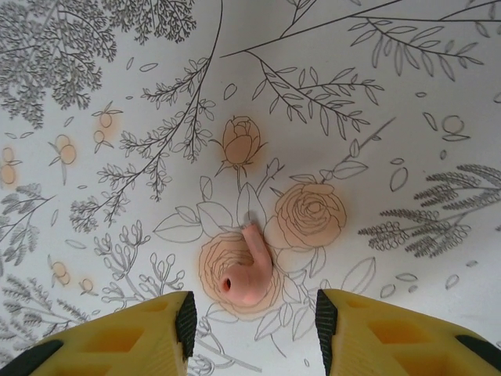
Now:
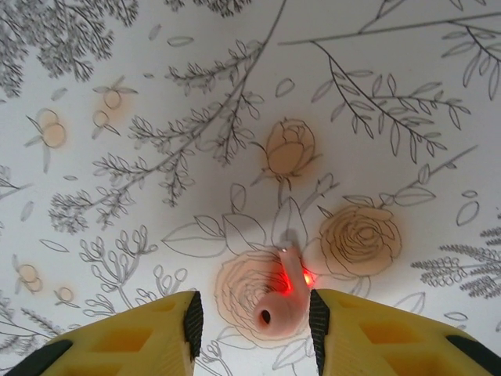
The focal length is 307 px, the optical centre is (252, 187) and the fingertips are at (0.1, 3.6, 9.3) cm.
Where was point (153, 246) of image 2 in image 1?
[147, 237]
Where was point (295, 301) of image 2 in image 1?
[262, 273]
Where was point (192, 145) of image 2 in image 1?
[166, 148]
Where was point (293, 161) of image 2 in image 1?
[245, 151]
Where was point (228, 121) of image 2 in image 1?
[191, 125]
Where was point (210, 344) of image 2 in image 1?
[201, 320]
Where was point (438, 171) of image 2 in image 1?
[366, 144]
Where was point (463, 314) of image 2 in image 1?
[413, 275]
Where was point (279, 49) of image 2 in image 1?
[221, 61]
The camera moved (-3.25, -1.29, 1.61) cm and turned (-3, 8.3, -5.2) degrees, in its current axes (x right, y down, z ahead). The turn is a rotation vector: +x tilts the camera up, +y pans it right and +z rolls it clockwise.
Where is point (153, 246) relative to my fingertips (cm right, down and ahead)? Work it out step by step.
Same point in image 1: (147, 237)
Lens distortion: small
Without the rotation = (147, 237) rotated by (3, -8.3, 5.2) degrees = (92, 211)
Disparity in x = 92 - 153 = -61 px
Pixels from centre = 92 - 252 = -160 px
Depth = (focal length × move right - pixels from centre × move ahead) / disparity = (307 × (-3.25) - (-160) × 1.61) / (-61) = (-997.75 - (-257.6)) / (-61) = -740.15 / (-61) = 12.1 cm
Right of the camera = (x - centre x) × depth / focal length = (153 - 252) × 12.1 / 307 = -3.9 cm
Down from the camera = (y - centre y) × depth / focal length = (246 - 187) × 12.1 / 307 = 2.3 cm
From the fingertips = (right, down, depth) - fingertips = (-3.9, 2.3, 12.1) - (0.1, 3.6, 9.3) = (-4.0, -1.3, 2.8) cm
Between the fingers? no
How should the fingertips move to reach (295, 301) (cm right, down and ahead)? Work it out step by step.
Same point in image 1: (262, 273)
Lens distortion: small
Without the rotation = (262, 273) rotated by (3, -8.3, 5.2) degrees = (210, 255)
Disparity in x = 210 - 295 = -85 px
Pixels from centre = 210 - 252 = -42 px
Depth = (focal length × move right - pixels from centre × move ahead) / disparity = (307 × (-3.25) - (-42) × 1.61) / (-85) = (-997.75 - (-67.62)) / (-85) = -930.13 / (-85) = 10.9 cm
Right of the camera = (x - centre x) × depth / focal length = (295 - 252) × 10.9 / 307 = 1.5 cm
Down from the camera = (y - centre y) × depth / focal length = (301 - 187) × 10.9 / 307 = 4.0 cm
From the fingertips = (right, down, depth) - fingertips = (1.5, 4.0, 10.9) - (0.1, 3.6, 9.3) = (1.4, 0.4, 1.6) cm
Between the fingers? maybe
